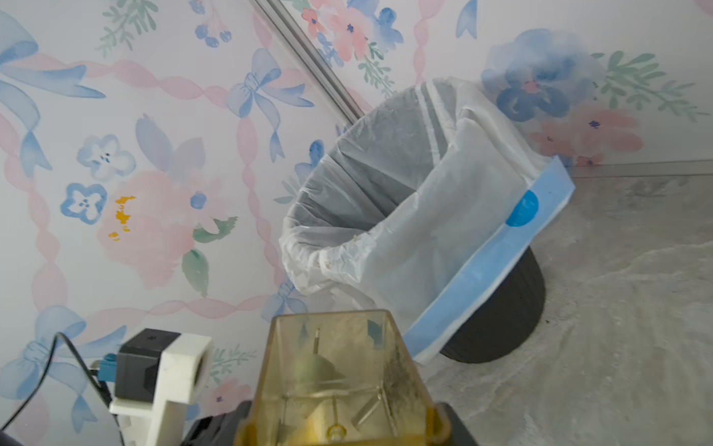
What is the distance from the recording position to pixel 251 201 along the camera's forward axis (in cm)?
68.8

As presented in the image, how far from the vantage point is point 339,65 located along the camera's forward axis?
717mm

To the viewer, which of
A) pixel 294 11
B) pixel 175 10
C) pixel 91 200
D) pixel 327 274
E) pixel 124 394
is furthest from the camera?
pixel 294 11

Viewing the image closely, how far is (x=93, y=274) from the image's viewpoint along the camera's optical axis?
0.545m

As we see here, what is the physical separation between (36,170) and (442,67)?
64.1 centimetres

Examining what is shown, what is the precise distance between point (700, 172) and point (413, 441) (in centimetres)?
54.8

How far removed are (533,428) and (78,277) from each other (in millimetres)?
666

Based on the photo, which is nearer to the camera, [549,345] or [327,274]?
[327,274]

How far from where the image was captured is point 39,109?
0.492 m

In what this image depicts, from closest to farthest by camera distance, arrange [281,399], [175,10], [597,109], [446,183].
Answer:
[281,399]
[446,183]
[597,109]
[175,10]

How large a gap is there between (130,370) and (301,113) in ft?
2.033

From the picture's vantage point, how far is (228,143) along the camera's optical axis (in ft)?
2.146

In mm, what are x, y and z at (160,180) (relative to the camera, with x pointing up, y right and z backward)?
(69, -343, -590)

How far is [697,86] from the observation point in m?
0.385

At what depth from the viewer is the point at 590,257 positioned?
1.441 ft

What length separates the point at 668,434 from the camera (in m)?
0.300

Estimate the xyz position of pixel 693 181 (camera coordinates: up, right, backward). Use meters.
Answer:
(0.046, 0.404, -0.413)

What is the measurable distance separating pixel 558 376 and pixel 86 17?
0.797 metres

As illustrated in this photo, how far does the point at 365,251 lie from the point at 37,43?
575mm

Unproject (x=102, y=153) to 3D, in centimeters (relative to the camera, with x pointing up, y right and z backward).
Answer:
(10.3, -40.7, -54.0)

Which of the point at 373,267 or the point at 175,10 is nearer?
the point at 373,267

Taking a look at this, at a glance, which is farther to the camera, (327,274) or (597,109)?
(597,109)

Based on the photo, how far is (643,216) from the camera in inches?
16.81
